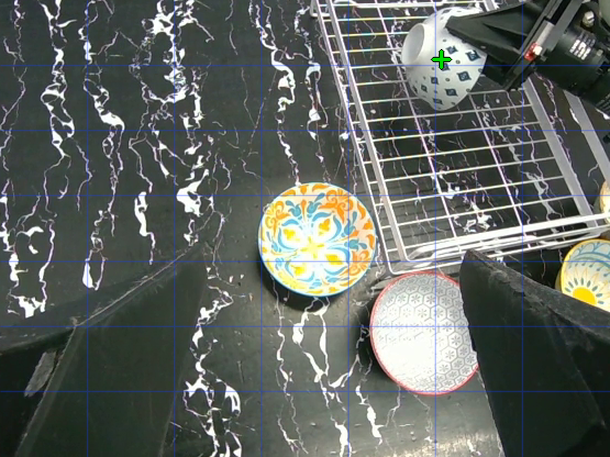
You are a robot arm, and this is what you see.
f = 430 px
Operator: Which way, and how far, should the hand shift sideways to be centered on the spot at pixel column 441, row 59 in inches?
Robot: The horizontal offset in the image from the tool tip to the spot at pixel column 441, row 59 is 4.3 inches to the right.
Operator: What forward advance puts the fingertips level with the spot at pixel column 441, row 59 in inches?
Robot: Looking down the gripper's axis, the fingertips are behind the spot at pixel column 441, row 59 by 12.5 inches.
